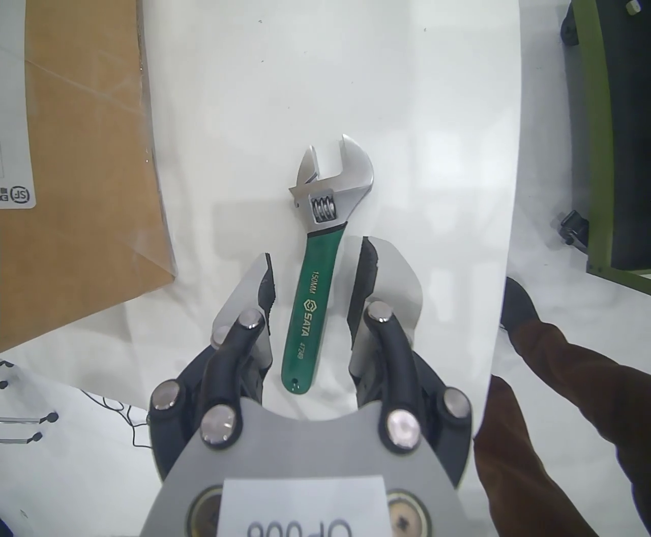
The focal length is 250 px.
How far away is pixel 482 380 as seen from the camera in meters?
0.133

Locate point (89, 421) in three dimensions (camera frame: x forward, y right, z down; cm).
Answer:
(130.6, -130.8, 92.1)

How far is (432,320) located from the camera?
0.133 m

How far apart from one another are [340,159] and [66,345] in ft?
1.001

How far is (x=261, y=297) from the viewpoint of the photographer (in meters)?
0.101

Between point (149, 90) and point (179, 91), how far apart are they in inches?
0.98

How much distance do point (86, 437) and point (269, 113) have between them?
215.3 centimetres

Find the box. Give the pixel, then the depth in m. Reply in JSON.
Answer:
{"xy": [76, 178], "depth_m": 0.112}

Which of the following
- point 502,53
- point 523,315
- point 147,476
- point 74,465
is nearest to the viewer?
point 502,53

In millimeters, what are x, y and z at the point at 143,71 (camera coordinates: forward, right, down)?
(142, -108, -119)

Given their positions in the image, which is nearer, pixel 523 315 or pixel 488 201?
pixel 488 201

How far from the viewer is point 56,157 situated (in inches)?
4.03

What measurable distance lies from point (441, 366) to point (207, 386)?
0.126 m

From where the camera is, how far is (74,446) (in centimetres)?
141.7

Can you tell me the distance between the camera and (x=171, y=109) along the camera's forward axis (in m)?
0.144

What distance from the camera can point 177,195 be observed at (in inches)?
6.17

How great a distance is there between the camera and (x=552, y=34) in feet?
1.719

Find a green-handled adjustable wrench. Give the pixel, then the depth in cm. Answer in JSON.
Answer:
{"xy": [331, 189], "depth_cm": 12.4}

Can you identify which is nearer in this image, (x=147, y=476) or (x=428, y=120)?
(x=428, y=120)
